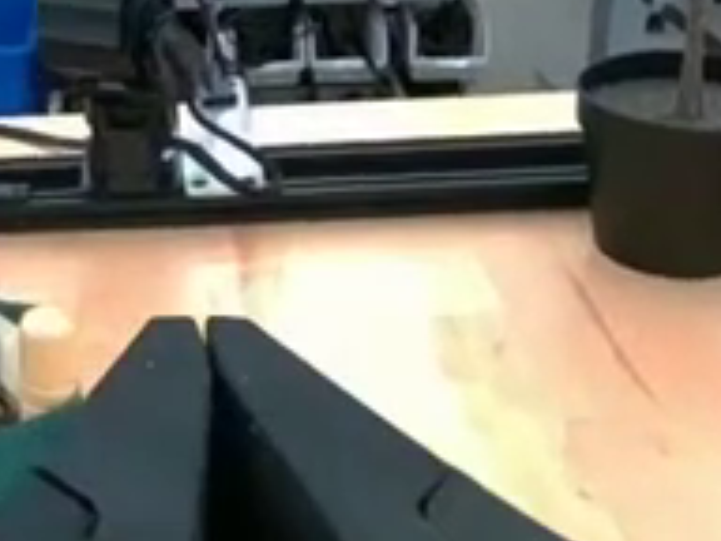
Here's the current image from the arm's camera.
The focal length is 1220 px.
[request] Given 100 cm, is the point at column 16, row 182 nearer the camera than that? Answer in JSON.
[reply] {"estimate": true}
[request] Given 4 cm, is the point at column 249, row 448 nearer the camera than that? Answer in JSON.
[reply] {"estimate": false}
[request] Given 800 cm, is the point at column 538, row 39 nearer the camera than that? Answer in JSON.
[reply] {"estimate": true}
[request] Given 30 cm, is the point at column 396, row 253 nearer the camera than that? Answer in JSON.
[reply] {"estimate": false}
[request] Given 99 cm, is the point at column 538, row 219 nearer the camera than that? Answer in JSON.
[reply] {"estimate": true}
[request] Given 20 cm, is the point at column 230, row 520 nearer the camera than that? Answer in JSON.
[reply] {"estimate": true}
